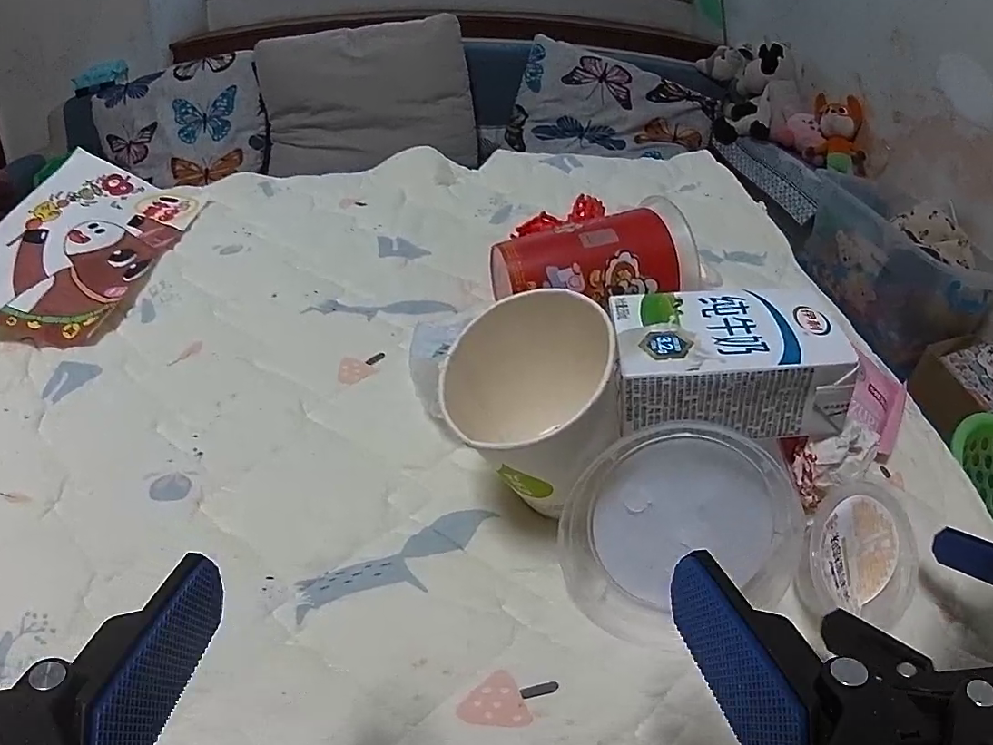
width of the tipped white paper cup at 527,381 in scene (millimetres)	76
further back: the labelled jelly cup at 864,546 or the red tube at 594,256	red tube
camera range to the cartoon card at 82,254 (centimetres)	42.3
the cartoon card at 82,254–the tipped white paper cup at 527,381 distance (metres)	0.433
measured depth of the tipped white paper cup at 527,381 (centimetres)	22.8
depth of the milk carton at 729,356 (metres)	0.202
